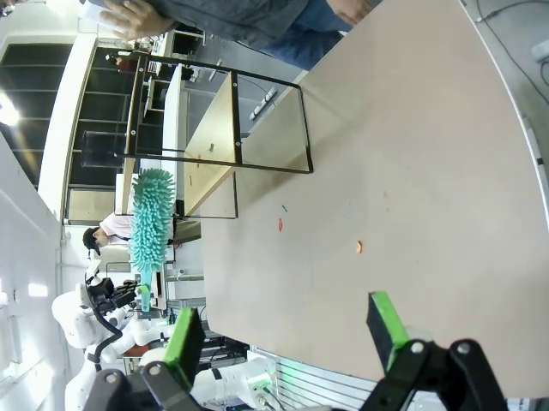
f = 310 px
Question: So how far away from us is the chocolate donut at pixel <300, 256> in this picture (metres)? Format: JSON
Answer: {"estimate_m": null}

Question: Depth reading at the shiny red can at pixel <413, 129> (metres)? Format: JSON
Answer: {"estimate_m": null}

Question: how far away is pixel <67, 199> from the camera in this shot
I need it in metres. Format: JSON
Answer: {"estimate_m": 4.95}

Question: Given 0.3m, is pixel <416, 170> nearer the camera than that? Format: JSON
Answer: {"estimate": false}

Question: Where in the image can you see any counter? Format: JSON
Answer: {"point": [412, 154]}

